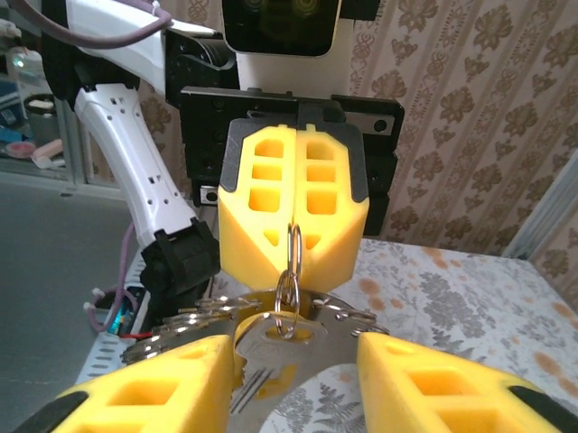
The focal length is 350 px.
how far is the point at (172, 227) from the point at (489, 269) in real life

67.2cm

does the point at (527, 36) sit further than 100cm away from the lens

No

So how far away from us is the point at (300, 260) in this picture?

10.1cm

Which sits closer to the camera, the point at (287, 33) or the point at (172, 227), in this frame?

The point at (287, 33)

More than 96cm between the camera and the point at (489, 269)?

No

